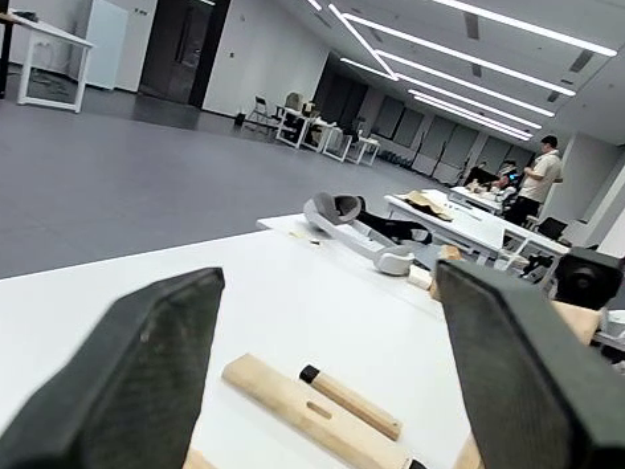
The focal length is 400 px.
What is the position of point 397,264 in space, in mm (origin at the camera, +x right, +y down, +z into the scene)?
(217, 76, 1007)

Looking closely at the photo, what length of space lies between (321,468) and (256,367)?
12.5 cm

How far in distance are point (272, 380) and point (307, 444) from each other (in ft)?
0.245

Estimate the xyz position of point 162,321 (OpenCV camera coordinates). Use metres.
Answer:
(-0.026, 0.015, 0.068)

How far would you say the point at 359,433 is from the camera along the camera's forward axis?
0.399 m

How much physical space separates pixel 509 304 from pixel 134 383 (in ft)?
0.199

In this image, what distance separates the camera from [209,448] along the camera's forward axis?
1.137ft

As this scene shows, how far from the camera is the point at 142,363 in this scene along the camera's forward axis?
0.061m

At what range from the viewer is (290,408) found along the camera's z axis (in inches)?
15.85

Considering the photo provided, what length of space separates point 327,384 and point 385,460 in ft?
0.371

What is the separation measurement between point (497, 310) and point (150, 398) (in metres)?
0.059

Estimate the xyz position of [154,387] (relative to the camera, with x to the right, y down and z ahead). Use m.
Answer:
(-0.026, 0.025, 0.064)

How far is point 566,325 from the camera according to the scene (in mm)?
62

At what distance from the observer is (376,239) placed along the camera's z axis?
1091 mm

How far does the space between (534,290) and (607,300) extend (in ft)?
0.949

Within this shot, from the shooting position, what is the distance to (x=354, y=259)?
104.2 centimetres

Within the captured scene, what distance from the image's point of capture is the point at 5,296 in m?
0.433

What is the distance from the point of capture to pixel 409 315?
83.9 cm
